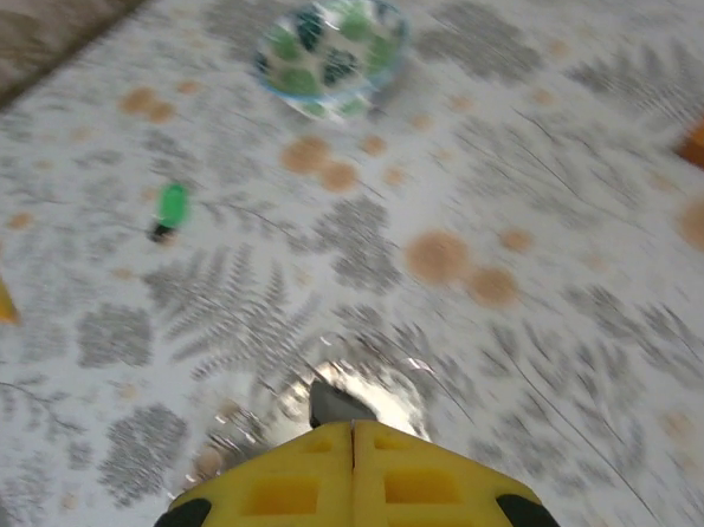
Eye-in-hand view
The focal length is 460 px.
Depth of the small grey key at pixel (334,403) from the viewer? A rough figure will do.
28 cm.
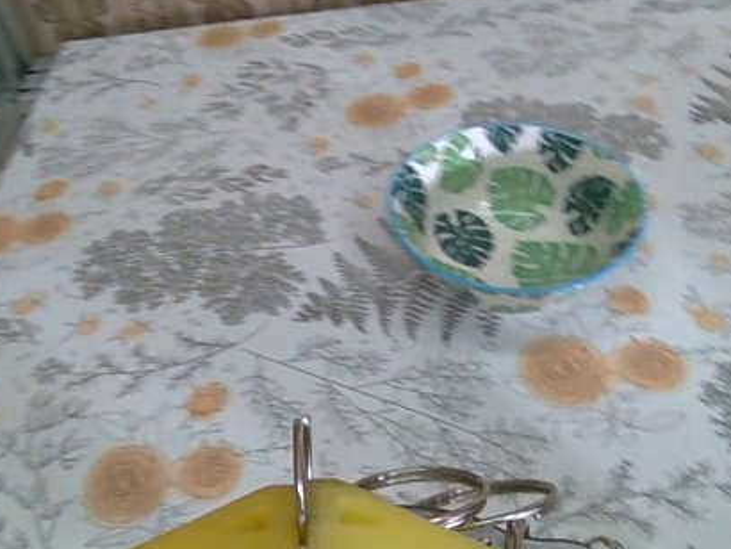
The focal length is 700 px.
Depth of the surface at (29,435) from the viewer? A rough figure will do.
34 cm.
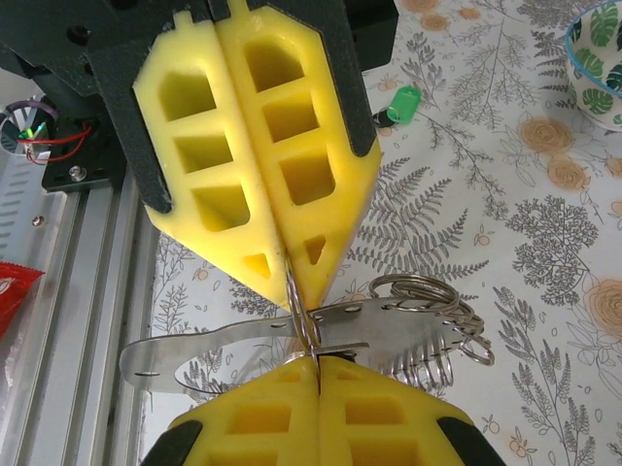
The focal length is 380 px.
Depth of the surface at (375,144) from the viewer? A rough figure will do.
8 cm.
